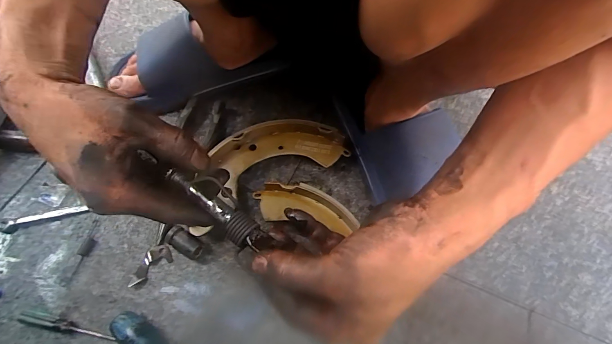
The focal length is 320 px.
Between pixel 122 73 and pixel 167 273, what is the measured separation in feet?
0.932

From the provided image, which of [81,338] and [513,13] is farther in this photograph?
[81,338]

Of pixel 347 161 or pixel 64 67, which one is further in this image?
pixel 347 161

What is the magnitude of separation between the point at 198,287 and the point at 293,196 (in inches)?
5.66

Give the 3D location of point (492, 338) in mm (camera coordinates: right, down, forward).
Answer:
(194, 174, 336)

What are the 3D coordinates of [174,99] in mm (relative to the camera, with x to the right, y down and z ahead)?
(-180, -100, 444)

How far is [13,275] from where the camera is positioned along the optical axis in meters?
0.353

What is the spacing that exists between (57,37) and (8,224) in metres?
0.267

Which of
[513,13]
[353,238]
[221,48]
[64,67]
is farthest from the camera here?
[221,48]

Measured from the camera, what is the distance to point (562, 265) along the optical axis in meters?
0.368

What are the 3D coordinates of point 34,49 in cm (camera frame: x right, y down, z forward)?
(-18.1, -8.2, 21.7)

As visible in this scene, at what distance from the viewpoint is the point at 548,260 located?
1.215ft

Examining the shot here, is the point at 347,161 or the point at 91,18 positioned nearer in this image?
the point at 91,18

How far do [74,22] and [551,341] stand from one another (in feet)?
1.744

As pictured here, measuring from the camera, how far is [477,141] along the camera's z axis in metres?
0.232

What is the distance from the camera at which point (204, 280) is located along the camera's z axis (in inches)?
14.05

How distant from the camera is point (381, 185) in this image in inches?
14.75

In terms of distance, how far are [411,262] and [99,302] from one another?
0.334 m

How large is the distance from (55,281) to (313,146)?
0.328 m

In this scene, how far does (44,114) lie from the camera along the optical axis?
0.203 metres

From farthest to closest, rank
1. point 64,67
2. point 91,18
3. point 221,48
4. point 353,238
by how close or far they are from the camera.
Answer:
1. point 221,48
2. point 91,18
3. point 64,67
4. point 353,238

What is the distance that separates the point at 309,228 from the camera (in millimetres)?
251

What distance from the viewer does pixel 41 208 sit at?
0.387m
